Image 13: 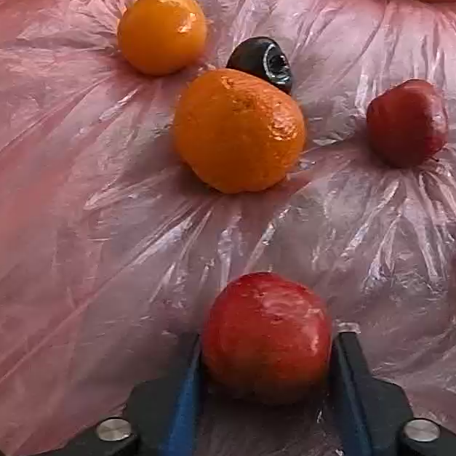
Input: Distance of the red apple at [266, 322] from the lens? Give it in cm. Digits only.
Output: 10.2
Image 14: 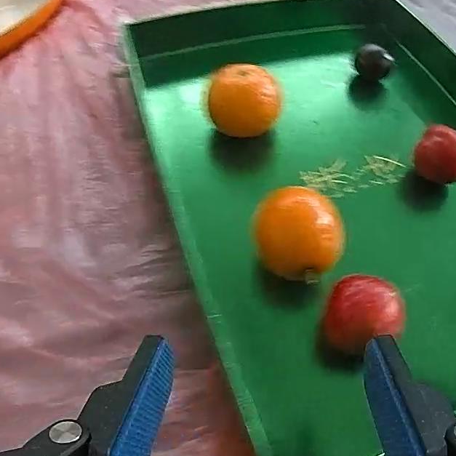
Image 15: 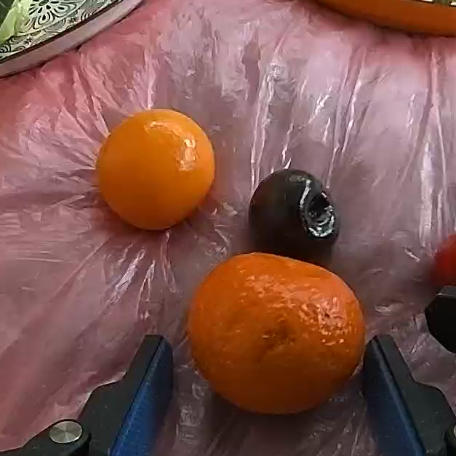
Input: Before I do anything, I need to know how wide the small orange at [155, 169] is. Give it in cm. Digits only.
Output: 3.7
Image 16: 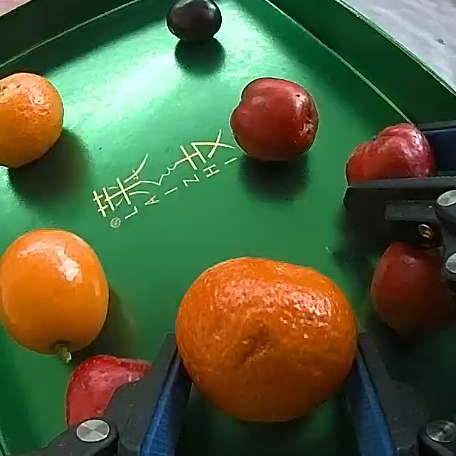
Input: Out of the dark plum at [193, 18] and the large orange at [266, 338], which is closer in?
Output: large orange
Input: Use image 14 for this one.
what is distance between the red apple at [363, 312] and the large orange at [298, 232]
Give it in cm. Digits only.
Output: 4.3
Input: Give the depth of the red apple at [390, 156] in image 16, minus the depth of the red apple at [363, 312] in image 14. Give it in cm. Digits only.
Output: -3.2
